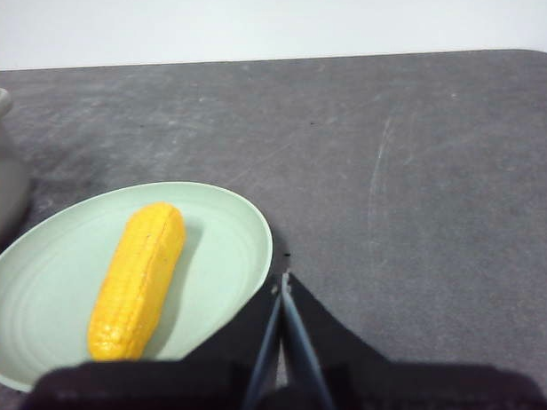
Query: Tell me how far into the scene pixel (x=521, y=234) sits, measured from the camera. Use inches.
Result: Approximately 12.1 inches.
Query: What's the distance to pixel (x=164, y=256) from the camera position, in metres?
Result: The camera is 0.280 metres from pixel (x=164, y=256).
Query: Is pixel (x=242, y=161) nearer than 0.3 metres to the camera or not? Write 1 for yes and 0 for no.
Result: 0
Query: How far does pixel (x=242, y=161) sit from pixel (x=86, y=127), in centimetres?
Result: Close to 25.6 centimetres.
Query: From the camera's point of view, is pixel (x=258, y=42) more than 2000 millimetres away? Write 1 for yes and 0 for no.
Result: 0
